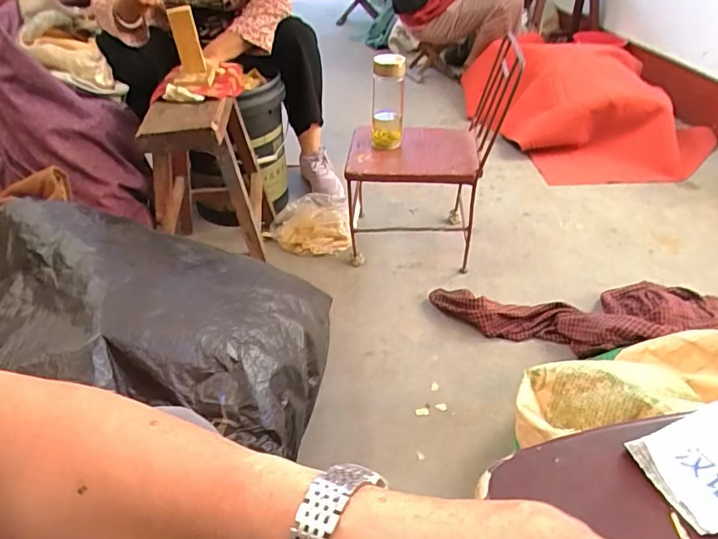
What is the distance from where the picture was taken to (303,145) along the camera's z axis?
1.55 meters

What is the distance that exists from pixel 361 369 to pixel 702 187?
1.37m

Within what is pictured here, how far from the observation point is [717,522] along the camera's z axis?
0.32 meters

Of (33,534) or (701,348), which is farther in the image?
(701,348)

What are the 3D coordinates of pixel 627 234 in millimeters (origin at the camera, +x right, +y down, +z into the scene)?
(748, -98, 1392)

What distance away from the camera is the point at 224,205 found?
4.428 feet

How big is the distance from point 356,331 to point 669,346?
0.58 m

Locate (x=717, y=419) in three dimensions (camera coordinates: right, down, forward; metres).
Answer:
(0.268, 0.112, 0.373)

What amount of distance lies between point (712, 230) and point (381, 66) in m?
1.05

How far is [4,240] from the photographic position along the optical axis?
2.480ft

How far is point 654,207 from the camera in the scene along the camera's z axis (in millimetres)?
1530

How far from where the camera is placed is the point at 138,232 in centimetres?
79.3

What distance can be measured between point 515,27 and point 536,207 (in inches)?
52.13

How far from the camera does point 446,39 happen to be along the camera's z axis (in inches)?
97.44

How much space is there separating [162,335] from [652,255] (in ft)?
4.03

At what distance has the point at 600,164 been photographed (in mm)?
1767

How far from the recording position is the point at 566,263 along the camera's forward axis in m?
1.28

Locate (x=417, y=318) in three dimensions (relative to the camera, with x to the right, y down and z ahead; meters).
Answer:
(0.133, 0.111, 1.131)

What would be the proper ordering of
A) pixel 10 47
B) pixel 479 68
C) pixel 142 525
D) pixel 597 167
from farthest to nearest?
pixel 479 68 → pixel 597 167 → pixel 10 47 → pixel 142 525

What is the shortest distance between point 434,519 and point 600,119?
6.000ft

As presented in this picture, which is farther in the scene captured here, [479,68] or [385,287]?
[479,68]

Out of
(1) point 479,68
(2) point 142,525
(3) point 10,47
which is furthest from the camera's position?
(1) point 479,68

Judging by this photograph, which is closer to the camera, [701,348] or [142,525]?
[142,525]
